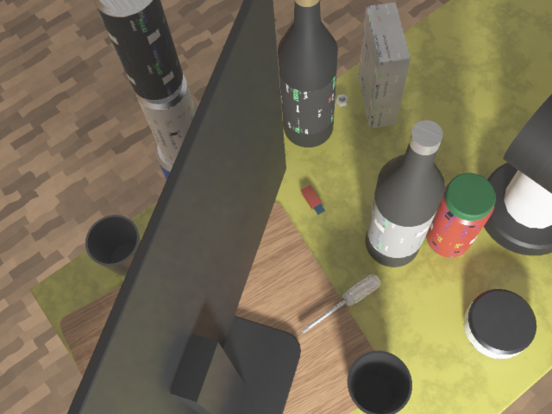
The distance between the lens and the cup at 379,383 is 834 millimeters.
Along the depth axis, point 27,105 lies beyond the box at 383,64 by 1230 millimeters.
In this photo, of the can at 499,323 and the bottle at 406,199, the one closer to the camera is the bottle.
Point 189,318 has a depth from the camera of 573 millimeters.
